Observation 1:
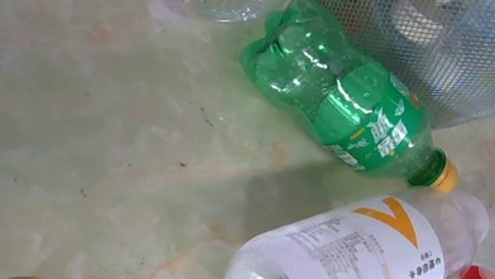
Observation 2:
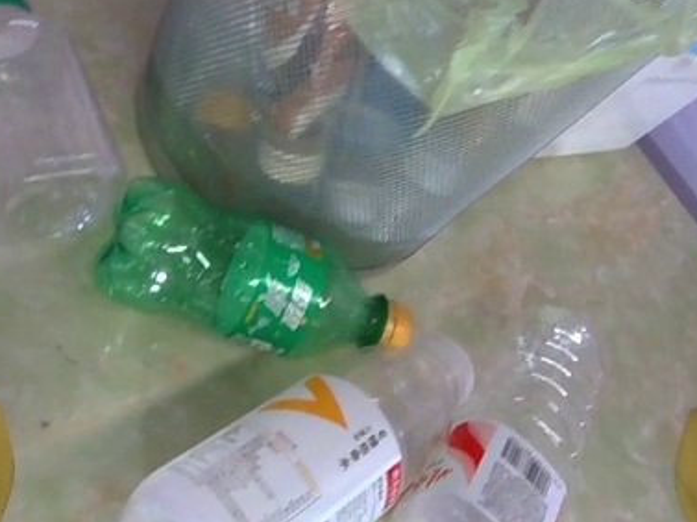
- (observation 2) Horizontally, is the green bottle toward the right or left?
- left
